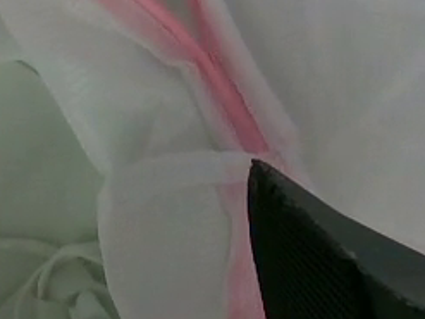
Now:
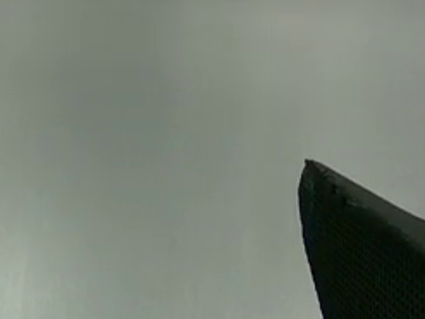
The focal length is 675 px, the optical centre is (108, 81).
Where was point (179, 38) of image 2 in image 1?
out of view
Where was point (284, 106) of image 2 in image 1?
out of view
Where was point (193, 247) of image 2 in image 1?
out of view
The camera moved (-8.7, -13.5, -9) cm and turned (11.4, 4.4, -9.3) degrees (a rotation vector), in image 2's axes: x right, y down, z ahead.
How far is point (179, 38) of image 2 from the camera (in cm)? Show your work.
Same point in image 1: out of view, so can't triangulate
Estimated depth ≈ 39.5 cm
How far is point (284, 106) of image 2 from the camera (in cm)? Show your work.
Same point in image 1: out of view, so can't triangulate
Estimated depth ≈ 37.5 cm
